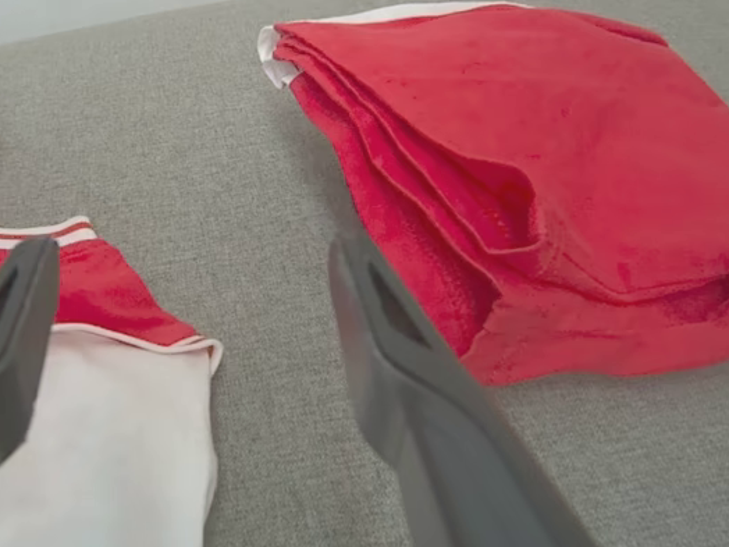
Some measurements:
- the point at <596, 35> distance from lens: 11 inches
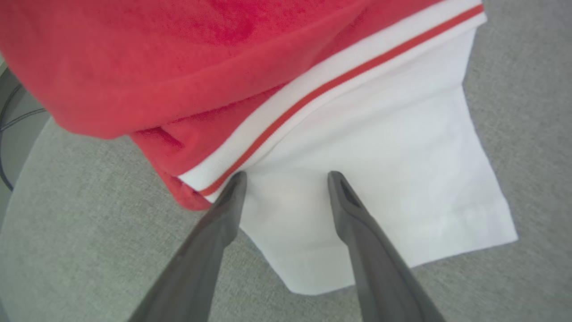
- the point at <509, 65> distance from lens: 4 inches
